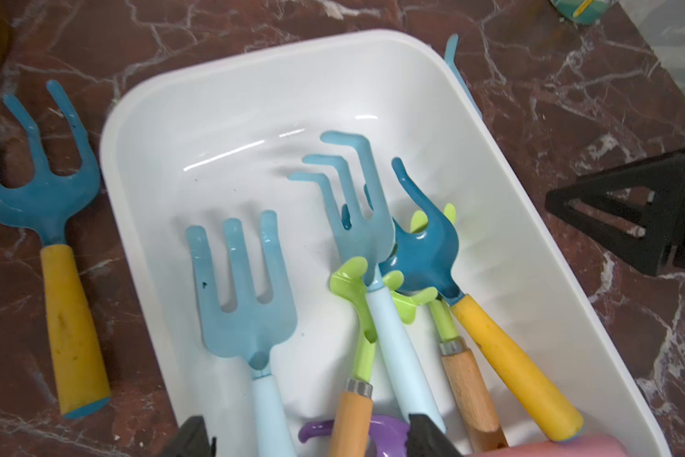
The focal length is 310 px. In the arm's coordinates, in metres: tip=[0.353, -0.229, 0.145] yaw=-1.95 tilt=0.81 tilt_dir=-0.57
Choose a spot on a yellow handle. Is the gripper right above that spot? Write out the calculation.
Yellow handle: pixel (80, 373)
Going straight down, the gripper lands at: (275, 398)
Gap right in the image ~ -0.114 m
Gap up in the image ~ 0.014 m
Image right, in the arm's axes = (cos(yaw), sin(yaw)) = (cos(-1.95), sin(-1.95)) = (-0.370, -0.929)
Image up, in the arm's axes = (-sin(yaw), cos(yaw)) = (0.929, -0.370)
Move = gap right * image right + gap up * image up = -0.114 * (-0.370, -0.929) + 0.014 * (0.929, -0.370) = (0.055, 0.101) m
Target = tip + move = (0.353, -0.229) + (0.055, 0.101) = (0.408, -0.128) m
Distance to move = sqrt(0.055**2 + 0.101**2) = 0.115 m
Lined up (within 0.02 m)? 0.115 >= 0.02, so no
